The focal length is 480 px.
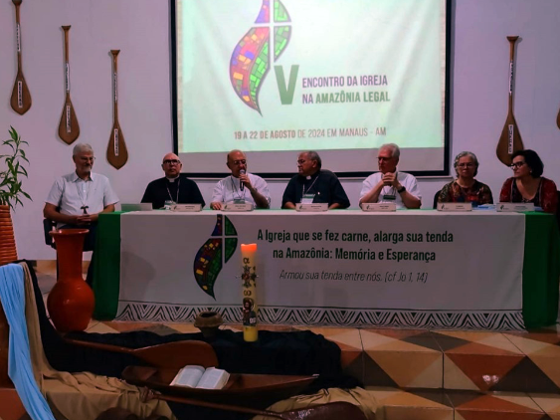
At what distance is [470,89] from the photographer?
4.38 m

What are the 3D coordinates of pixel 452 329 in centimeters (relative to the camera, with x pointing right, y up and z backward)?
(92, -64, -262)

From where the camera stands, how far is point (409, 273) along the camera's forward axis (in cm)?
263

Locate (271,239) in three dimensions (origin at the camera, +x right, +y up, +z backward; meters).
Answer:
(-0.05, -0.16, -2.70)

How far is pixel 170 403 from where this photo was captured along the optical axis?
2.03 meters

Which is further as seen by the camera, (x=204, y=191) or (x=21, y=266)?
(x=204, y=191)

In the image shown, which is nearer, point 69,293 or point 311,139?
point 69,293

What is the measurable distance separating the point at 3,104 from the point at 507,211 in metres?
4.73

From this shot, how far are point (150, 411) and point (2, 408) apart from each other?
696mm

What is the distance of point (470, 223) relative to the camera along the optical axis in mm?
2606

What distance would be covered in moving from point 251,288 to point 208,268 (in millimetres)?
439

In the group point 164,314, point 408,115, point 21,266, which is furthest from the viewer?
point 408,115

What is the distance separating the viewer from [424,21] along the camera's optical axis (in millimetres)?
4342

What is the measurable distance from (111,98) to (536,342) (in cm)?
413

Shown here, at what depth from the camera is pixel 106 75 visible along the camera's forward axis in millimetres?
4706

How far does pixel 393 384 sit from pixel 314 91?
294 centimetres

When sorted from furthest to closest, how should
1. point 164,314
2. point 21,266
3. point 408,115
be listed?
point 408,115 > point 164,314 > point 21,266

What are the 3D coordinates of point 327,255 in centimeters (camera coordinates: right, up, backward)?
(26, -25, -267)

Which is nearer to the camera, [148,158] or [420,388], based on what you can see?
[420,388]

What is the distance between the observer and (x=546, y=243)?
102 inches

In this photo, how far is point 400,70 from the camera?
4393 millimetres

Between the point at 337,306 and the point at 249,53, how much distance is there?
2.83 m

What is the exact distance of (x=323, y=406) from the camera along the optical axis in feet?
6.33
